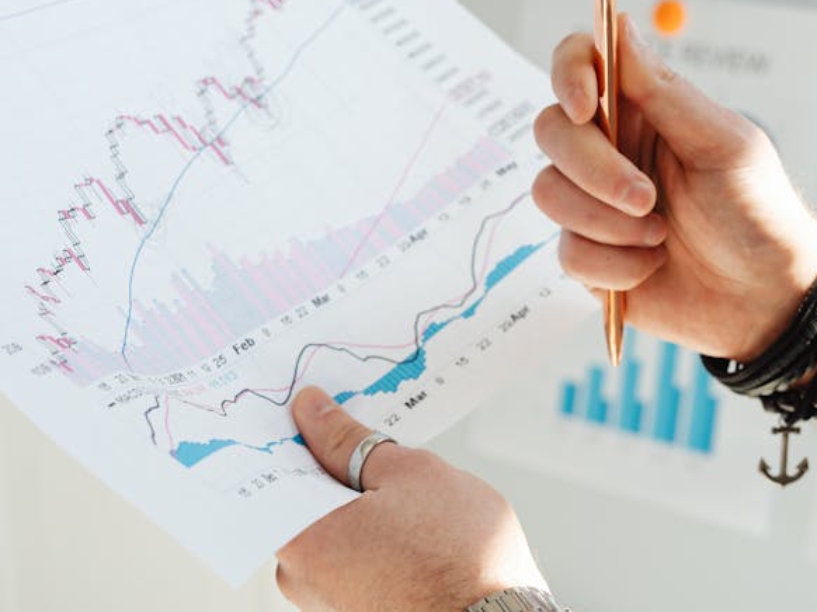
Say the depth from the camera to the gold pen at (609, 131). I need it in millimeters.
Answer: 720
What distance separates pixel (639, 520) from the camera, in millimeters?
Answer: 1155
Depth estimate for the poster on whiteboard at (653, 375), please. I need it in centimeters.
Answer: 111.9
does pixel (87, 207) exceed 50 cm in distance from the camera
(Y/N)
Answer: Y
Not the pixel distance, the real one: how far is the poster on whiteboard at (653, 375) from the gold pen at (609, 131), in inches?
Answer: 16.6
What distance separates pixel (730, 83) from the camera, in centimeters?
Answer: 106.0
